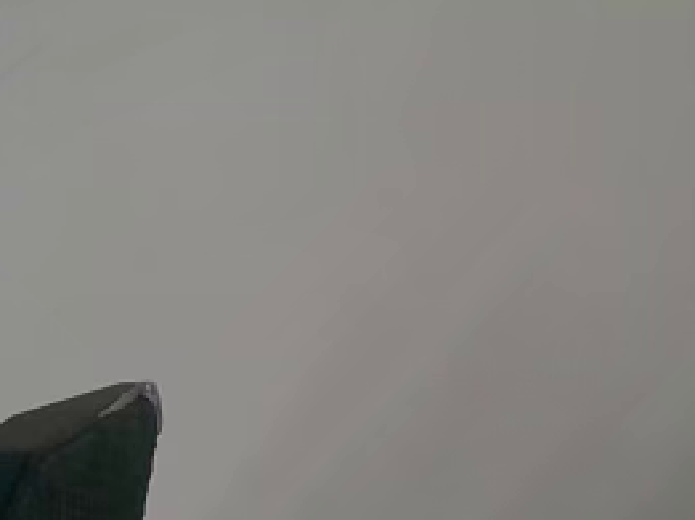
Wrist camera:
What's the depth of the surface at (465, 319) in this frame? Roughly is fine.
20 centimeters
What's the camera depth reading for the surface at (547, 452)? Roughly is fine.
18 centimeters
the surface at (518, 391) further than 40 centimeters from cam
Return a boolean.
false
please estimate depth for the surface at (558, 237)
Roughly is fine.
20 centimeters
Checking: how far is the surface at (484, 282) from my camera right now? Roughly is fine.
20 centimeters
